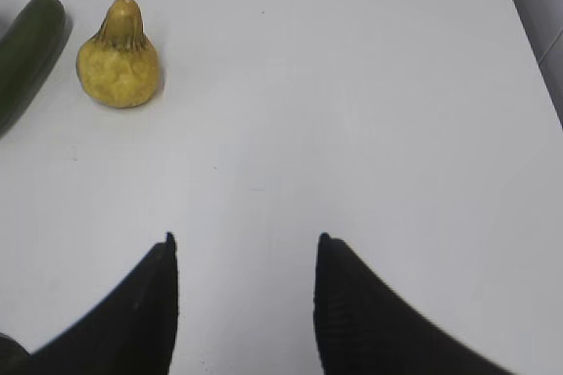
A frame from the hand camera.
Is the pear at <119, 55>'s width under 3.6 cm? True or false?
false
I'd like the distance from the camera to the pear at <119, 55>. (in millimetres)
Approximately 384 mm.
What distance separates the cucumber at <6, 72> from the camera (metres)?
Roughly 0.396 m.
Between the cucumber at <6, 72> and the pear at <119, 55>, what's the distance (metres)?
~0.097 m
